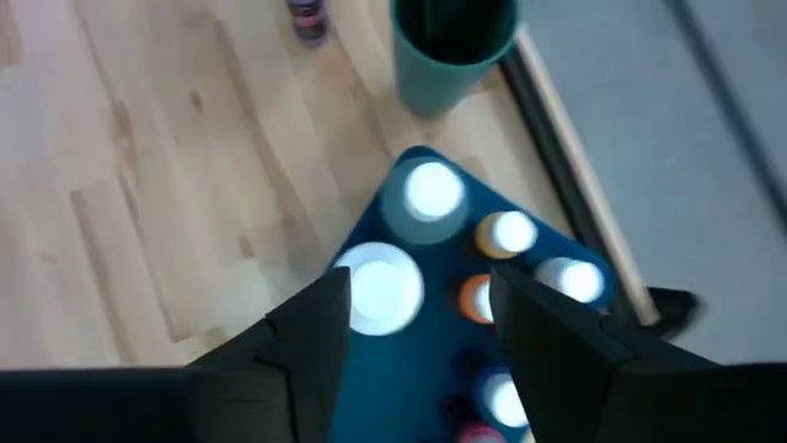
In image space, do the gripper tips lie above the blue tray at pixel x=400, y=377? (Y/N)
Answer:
Y
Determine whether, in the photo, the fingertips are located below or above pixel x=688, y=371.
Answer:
above
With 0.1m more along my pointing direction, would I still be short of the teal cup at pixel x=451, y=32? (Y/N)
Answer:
Y
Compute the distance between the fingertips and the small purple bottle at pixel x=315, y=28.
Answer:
0.314m
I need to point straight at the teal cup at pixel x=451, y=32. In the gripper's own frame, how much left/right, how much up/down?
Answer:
0.035m right and 0.083m up
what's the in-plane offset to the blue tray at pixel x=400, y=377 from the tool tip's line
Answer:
0.003m left and 0.190m down
